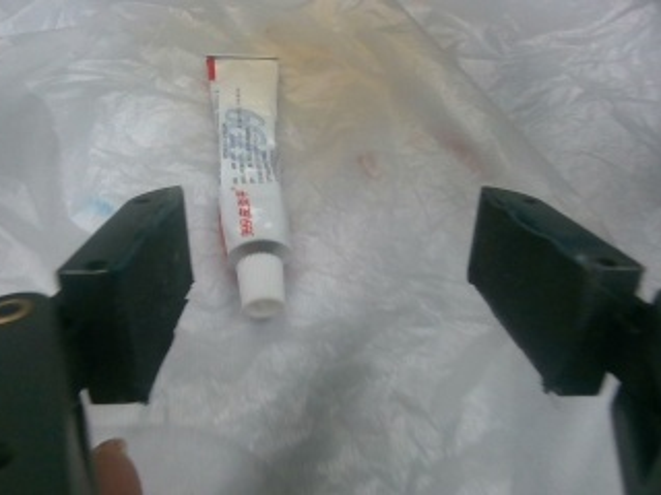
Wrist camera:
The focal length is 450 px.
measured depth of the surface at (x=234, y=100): 19.1 cm
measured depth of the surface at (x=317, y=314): 15.1 cm
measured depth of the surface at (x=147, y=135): 18.0 cm
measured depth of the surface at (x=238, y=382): 13.6 cm
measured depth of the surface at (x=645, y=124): 22.4 cm
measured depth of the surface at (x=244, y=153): 17.3 cm
